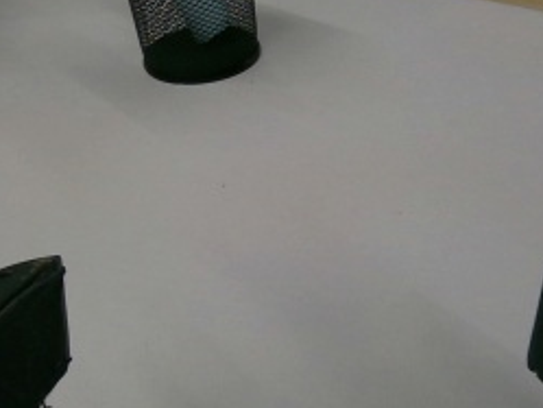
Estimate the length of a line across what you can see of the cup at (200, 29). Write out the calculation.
Real size ~ 7.6 cm
Edge pixels: (138, 29), (256, 29)
Apparent size = 256 - 138 = 118 px
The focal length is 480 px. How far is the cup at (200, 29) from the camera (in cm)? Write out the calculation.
Depth = focal length * real size / apparent size = 480 * 7.6 / 118 = 30.9 cm
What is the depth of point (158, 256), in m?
0.207
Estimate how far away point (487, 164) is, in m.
0.229
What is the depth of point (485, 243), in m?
0.195
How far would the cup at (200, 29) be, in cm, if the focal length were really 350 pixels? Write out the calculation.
Depth = focal length * real size / apparent size = 350 * 7.6 / 118 = 22.5 cm
